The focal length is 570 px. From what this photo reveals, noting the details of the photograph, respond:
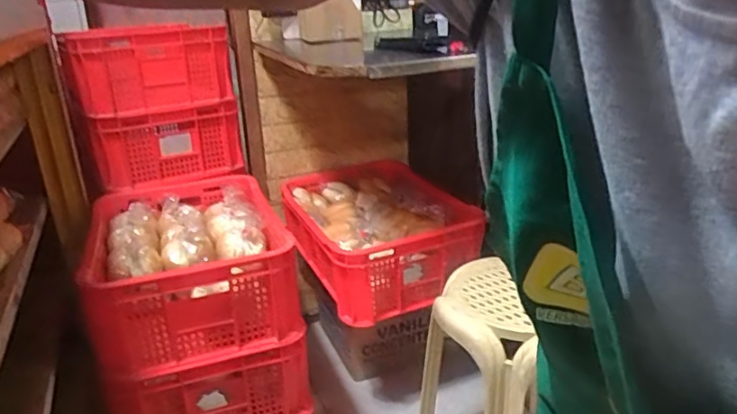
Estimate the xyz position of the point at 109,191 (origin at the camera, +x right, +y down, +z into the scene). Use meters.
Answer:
(-0.575, -0.035, 1.265)

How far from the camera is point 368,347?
1.447 meters

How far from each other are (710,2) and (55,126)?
4.103 ft

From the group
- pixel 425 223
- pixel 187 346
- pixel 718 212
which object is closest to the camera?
pixel 718 212

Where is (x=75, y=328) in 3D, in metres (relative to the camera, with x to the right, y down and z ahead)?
(-0.539, 0.224, 1.046)

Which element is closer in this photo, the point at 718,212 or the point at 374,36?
the point at 718,212

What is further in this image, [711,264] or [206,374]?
[206,374]

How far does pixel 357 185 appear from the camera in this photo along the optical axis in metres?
1.568

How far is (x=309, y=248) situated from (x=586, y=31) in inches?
47.89

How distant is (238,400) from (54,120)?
66.7cm

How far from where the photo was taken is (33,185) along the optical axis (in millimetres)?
1091

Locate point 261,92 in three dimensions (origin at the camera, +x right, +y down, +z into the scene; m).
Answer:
(-0.269, -0.289, 1.439)

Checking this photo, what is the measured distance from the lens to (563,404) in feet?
1.706

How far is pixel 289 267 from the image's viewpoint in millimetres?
1005

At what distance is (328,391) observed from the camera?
5.265 feet

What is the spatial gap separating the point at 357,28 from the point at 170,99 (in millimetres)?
457

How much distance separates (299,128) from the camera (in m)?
1.512

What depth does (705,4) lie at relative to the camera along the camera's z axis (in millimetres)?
147

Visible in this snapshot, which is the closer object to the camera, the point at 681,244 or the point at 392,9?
the point at 681,244

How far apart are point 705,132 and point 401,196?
1.358 m

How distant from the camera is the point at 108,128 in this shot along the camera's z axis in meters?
1.245

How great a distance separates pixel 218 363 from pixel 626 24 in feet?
3.097

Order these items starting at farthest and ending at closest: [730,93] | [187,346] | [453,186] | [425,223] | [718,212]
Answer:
[453,186] → [425,223] → [187,346] → [718,212] → [730,93]
